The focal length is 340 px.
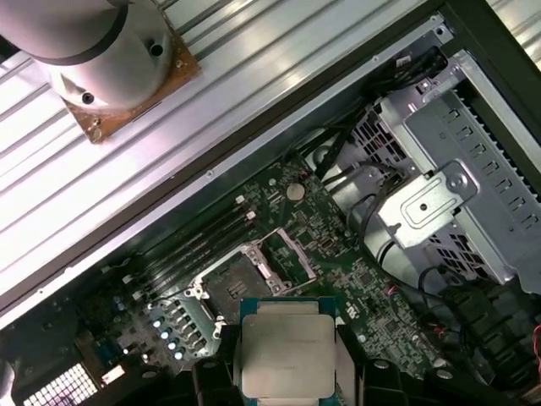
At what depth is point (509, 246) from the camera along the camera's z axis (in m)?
0.287

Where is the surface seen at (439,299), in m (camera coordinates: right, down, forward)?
(0.177, 0.096, 0.345)

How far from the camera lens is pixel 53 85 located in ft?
1.220

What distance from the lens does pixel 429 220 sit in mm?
290

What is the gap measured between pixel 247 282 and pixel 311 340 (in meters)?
0.220

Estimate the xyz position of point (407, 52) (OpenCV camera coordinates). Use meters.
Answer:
(0.117, -0.130, 0.281)

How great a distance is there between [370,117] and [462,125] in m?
0.079

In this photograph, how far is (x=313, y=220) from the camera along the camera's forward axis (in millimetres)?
373

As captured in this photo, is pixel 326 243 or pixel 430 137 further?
pixel 326 243

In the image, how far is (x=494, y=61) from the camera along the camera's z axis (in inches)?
9.11

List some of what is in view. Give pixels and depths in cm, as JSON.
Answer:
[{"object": "socket", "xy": [241, 279], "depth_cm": 36.7}, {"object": "cpu", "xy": [287, 355], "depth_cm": 15.1}]

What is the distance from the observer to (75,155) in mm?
402

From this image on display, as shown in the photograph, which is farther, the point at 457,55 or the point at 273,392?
the point at 457,55

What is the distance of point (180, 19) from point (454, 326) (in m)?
0.475

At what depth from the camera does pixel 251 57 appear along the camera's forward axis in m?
0.410

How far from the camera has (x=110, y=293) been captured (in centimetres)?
36.9

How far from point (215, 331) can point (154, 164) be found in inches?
8.10

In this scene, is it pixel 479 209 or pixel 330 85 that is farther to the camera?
pixel 479 209
